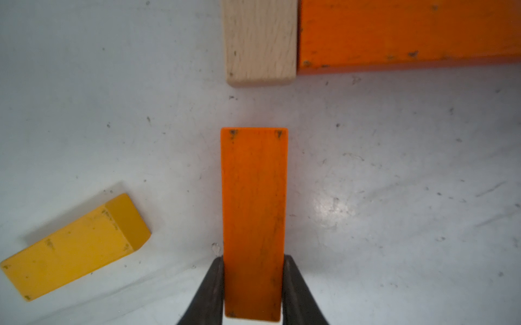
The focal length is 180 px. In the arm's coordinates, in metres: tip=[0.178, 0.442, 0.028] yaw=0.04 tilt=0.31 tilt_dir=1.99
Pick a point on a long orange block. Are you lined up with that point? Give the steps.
Long orange block: at (408, 31)
Going straight down, the gripper lands at: (254, 266)
Offset right in the picture ≈ 0.056 m
Offset up in the picture ≈ 0.098 m
Picture right, in the arm's axes = (cos(yaw), sin(yaw)) = (cos(0.04), sin(0.04)) = (0.999, 0.040)
Picture up, in the arm's axes = (-sin(yaw), cos(yaw)) = (-0.040, 0.999)
Move = offset right · picture right + offset up · picture up = 0.056 · (0.999, 0.040) + 0.098 · (-0.040, 0.999) = (0.052, 0.100) m
New position = tip + move = (0.178, 0.442) + (0.052, 0.100) = (0.230, 0.542) m
Length of the move = √(0.052² + 0.100²) = 0.113 m
Lined up (within 0.02 m)? 0.113 ≥ 0.02, so no
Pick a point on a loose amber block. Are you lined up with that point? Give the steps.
Loose amber block: at (76, 247)
Going straight down, the gripper lands at: (254, 266)
Offset right in the picture ≈ -0.096 m
Offset up in the picture ≈ 0.006 m
Picture right, in the arm's axes = (cos(yaw), sin(yaw)) = (cos(0.04), sin(0.04)) = (0.999, 0.040)
Picture up, in the arm's axes = (-sin(yaw), cos(yaw)) = (-0.040, 0.999)
Move = offset right · picture right + offset up · picture up = -0.096 · (0.999, 0.040) + 0.006 · (-0.040, 0.999) = (-0.096, 0.002) m
New position = tip + move = (0.178, 0.442) + (-0.096, 0.002) = (0.082, 0.444) m
Length of the move = √((-0.096)² + 0.002²) = 0.096 m
Lined up (within 0.02 m)? 0.096 ≥ 0.02, so no
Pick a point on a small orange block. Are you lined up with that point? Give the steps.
Small orange block: at (254, 219)
Going straight down, the gripper lands at: (254, 266)
Offset right in the picture ≈ 0.001 m
Offset up in the picture ≈ 0.029 m
Picture right, in the arm's axes = (cos(yaw), sin(yaw)) = (cos(0.04), sin(0.04)) = (0.999, 0.040)
Picture up, in the arm's axes = (-sin(yaw), cos(yaw)) = (-0.040, 0.999)
Move = offset right · picture right + offset up · picture up = 0.001 · (0.999, 0.040) + 0.029 · (-0.040, 0.999) = (0.000, 0.029) m
New position = tip + move = (0.178, 0.442) + (0.000, 0.029) = (0.178, 0.471) m
Length of the move = √(0.000² + 0.029²) = 0.029 m
Lined up (within 0.02 m)? 0.029 ≥ 0.02, so no
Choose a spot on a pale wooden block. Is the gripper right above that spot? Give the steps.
Pale wooden block: at (259, 41)
Going straight down, the gripper lands at: (254, 266)
Offset right in the picture ≈ 0.002 m
Offset up in the picture ≈ 0.096 m
Picture right, in the arm's axes = (cos(yaw), sin(yaw)) = (cos(0.04), sin(0.04)) = (0.999, 0.040)
Picture up, in the arm's axes = (-sin(yaw), cos(yaw)) = (-0.040, 0.999)
Move = offset right · picture right + offset up · picture up = 0.002 · (0.999, 0.040) + 0.096 · (-0.040, 0.999) = (-0.002, 0.096) m
New position = tip + move = (0.178, 0.442) + (-0.002, 0.096) = (0.176, 0.538) m
Length of the move = √((-0.002)² + 0.096²) = 0.096 m
Lined up (within 0.02 m)? 0.096 ≥ 0.02, so no
